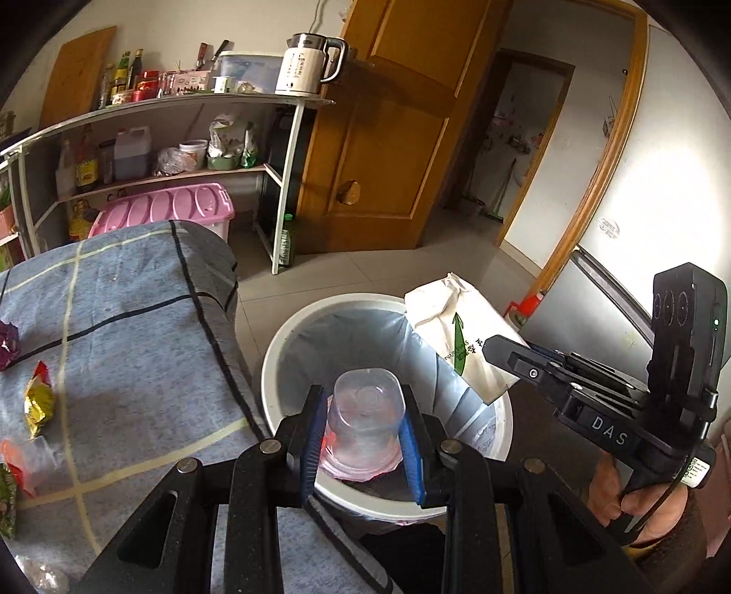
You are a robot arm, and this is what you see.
Operator: distance the blue checked cloth at pixel column 124, row 329 and the white trash bin at pixel column 293, row 338
(A) 3 inches
(B) 1 inch
(C) 7 inches
(D) 15 inches
Robot: (C) 7 inches
Operator: The pink-lidded box at pixel column 169, row 213 from the spot at column 382, row 255, distance?
(A) 10 inches
(B) 43 inches
(C) 21 inches
(D) 5 inches
Robot: (B) 43 inches
Operator: Give me the depth of the pink-lidded box at pixel column 169, row 213.
(A) 29 inches
(B) 17 inches
Robot: (A) 29 inches
